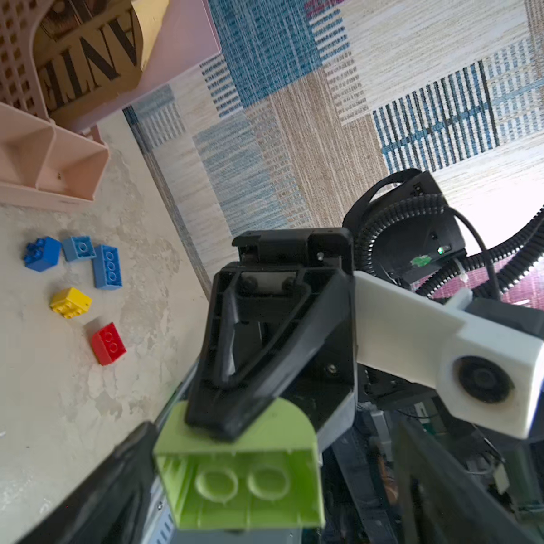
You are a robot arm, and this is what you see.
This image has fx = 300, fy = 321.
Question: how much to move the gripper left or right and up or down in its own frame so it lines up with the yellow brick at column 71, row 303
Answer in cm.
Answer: The sideways and vertical offset from the gripper's axis to the yellow brick at column 71, row 303 is 26.7 cm left and 12.8 cm down.

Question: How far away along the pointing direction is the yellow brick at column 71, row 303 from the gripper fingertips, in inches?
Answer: Around 10.3 in to go.

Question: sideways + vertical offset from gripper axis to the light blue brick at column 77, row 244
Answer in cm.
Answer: To center the light blue brick at column 77, row 244 on the tool axis, the gripper moves 28.9 cm left and 8.4 cm down.

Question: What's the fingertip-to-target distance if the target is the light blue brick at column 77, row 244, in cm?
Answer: About 45.0 cm from the light blue brick at column 77, row 244.

